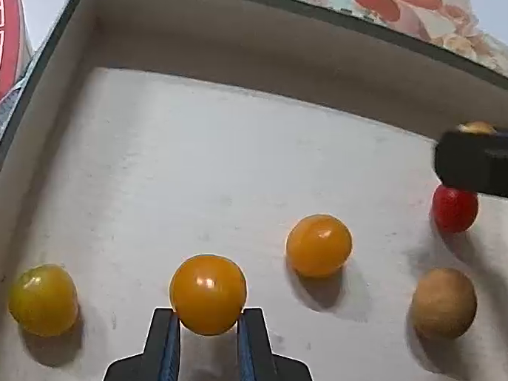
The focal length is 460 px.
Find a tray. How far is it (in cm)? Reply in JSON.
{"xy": [182, 118], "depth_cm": 17.3}
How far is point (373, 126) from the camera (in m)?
0.18
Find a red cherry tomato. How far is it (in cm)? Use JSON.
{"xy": [453, 208], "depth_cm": 15.6}
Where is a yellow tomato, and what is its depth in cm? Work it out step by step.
Location: (206, 288)
Edge pixels: (208, 254), (208, 334)
Span in the image = 334 - 254 = 80 px
Physical span ≈ 2.2 cm
Depth = focal length · physical span / span in the image = 460 · 2.2 / 80 = 12.7 cm
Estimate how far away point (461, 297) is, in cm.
13.5
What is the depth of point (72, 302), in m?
0.13
